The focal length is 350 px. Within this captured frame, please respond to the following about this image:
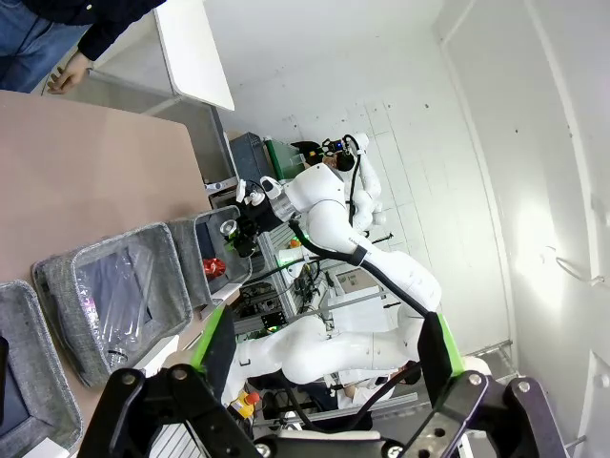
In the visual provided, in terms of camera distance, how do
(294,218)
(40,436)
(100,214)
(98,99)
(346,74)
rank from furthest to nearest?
(346,74), (98,99), (294,218), (100,214), (40,436)

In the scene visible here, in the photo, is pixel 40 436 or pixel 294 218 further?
pixel 294 218

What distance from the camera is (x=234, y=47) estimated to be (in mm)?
2675

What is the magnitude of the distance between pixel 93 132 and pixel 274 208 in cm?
47.5

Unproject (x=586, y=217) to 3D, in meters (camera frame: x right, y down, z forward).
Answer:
(1.646, -0.100, 1.545)

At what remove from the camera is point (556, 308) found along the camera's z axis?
2245mm

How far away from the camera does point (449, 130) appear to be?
3050mm

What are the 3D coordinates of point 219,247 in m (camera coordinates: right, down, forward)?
(-0.260, 0.041, 1.030)

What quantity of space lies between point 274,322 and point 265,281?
0.29 metres

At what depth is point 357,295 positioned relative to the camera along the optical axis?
2.04 metres

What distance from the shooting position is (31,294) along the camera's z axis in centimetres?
32.1

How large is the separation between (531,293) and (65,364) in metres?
3.32

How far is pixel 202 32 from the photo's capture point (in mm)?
1441

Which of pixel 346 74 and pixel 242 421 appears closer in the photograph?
pixel 242 421

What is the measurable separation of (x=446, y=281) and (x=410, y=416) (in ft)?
4.60

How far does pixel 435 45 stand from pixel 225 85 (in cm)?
242.0

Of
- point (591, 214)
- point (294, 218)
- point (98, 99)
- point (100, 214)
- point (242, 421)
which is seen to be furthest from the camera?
point (98, 99)

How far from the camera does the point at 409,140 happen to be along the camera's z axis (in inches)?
123.72

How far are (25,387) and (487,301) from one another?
12.418 ft

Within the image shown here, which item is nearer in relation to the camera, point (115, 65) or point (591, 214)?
point (591, 214)

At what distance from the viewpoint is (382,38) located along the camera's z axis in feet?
9.74

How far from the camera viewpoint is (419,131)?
3106 mm

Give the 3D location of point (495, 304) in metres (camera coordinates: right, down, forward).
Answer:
(2.033, 0.756, 3.274)
